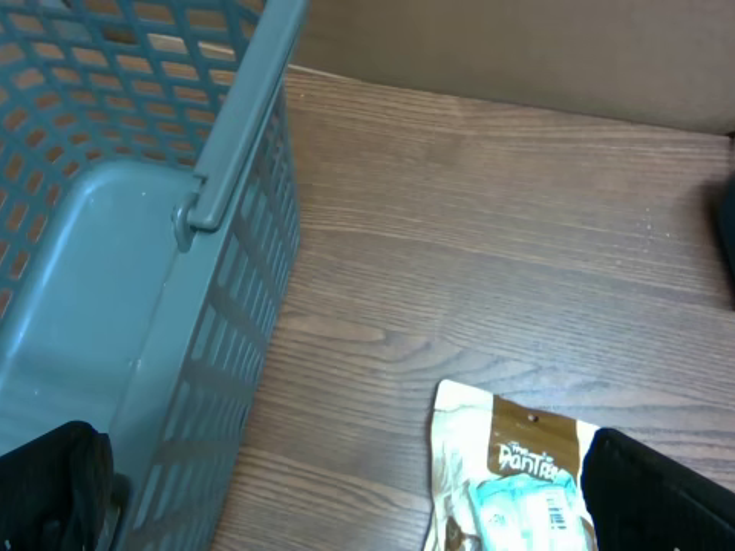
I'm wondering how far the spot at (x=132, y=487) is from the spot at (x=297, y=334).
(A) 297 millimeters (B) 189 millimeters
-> A
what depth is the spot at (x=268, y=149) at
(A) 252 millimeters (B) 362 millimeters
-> A
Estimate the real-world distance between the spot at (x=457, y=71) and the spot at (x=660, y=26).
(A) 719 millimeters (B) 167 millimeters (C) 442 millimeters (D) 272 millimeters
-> B
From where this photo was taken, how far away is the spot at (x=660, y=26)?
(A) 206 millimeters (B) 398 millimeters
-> B
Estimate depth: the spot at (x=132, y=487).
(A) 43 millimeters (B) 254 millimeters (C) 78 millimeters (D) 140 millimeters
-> D
